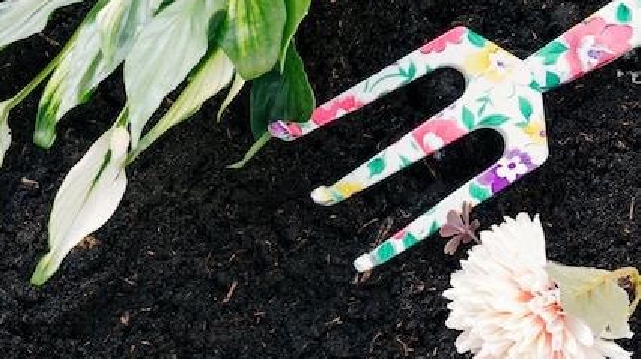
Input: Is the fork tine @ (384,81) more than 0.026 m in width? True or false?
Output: False
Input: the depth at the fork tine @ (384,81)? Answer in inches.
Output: ~28.2 in
